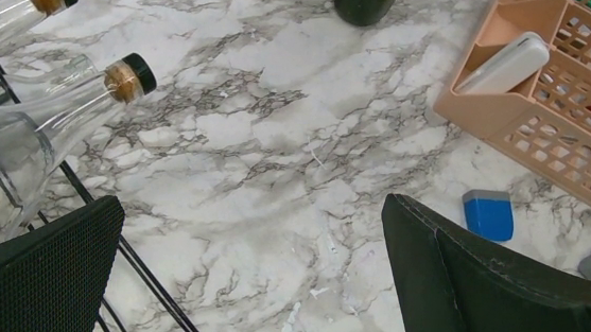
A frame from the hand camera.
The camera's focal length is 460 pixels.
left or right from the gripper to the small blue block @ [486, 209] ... Right
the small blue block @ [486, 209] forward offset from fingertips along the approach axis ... 0.167 m
